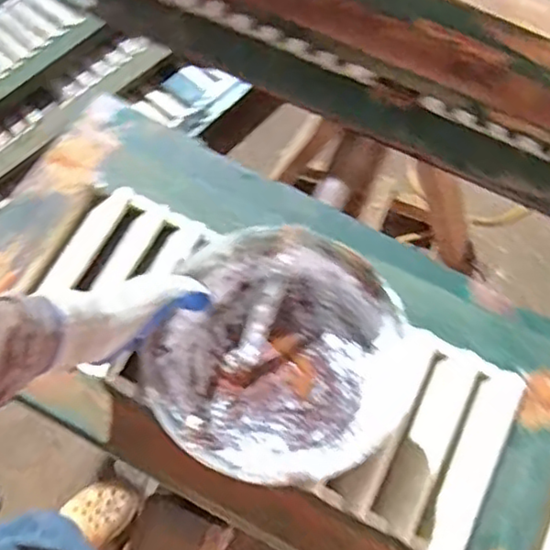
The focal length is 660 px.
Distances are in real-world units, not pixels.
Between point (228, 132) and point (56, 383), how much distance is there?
1.02 metres

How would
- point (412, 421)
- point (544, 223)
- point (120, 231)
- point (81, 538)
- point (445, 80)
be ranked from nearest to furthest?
point (412, 421) → point (120, 231) → point (445, 80) → point (81, 538) → point (544, 223)

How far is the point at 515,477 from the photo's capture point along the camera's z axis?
0.57 meters

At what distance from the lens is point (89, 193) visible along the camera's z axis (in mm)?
686

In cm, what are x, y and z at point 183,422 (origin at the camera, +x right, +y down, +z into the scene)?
(-7.4, 11.9, 53.9)

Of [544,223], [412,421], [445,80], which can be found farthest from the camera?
[544,223]

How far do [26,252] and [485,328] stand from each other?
45.5 cm

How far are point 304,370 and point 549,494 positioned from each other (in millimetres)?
241

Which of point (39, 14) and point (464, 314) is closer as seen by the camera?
point (464, 314)

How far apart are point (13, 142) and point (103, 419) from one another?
1026mm

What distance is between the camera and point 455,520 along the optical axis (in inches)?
22.20

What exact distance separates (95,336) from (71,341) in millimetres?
23

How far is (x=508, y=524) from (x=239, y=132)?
3.760ft

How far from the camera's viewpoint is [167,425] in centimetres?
51.2

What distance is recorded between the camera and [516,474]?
0.57 m

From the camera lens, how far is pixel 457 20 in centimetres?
70.4

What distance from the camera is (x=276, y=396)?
1.896 feet

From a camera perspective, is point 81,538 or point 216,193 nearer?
point 216,193

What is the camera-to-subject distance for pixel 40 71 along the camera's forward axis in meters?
1.45

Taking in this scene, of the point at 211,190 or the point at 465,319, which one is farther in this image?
the point at 211,190

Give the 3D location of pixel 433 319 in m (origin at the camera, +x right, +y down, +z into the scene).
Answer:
(0.151, 0.042, 0.624)

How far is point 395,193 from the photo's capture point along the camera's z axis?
4.470ft

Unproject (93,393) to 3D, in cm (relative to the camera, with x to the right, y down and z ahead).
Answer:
(-16.3, 10.6, 59.8)
